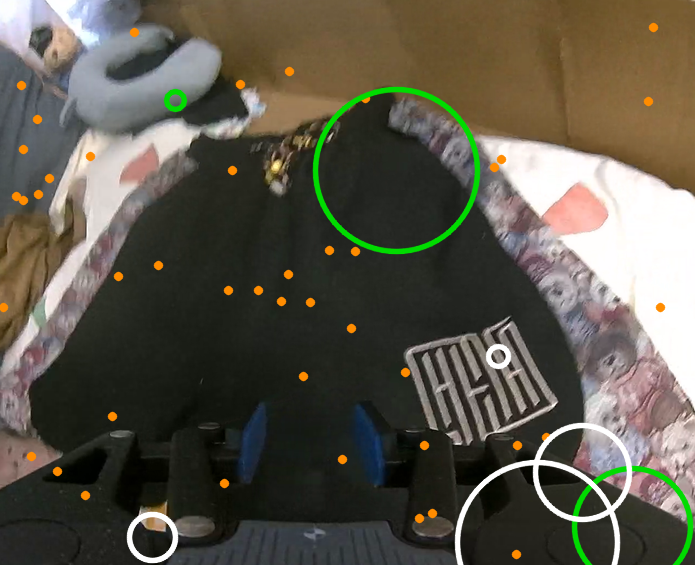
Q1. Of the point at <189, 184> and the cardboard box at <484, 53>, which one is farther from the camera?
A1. The point at <189, 184>

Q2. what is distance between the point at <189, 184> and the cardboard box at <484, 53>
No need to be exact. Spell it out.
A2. Four hundred two millimetres

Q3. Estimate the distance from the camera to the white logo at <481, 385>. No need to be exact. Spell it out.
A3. Two hundred fifty-five millimetres

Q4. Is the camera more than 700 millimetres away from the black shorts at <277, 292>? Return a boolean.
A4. False

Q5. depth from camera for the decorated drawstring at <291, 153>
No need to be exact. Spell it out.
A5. Four hundred fifty-one millimetres

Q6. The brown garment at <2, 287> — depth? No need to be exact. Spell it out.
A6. Four hundred fifty-nine millimetres

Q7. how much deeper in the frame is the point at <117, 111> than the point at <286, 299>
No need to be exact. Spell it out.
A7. Two hundred fourteen millimetres

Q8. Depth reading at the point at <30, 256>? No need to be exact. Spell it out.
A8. Four hundred ninety-eight millimetres

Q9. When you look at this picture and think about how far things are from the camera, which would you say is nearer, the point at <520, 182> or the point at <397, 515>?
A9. The point at <397, 515>

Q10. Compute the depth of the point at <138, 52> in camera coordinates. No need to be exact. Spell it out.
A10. Six hundred twenty-two millimetres

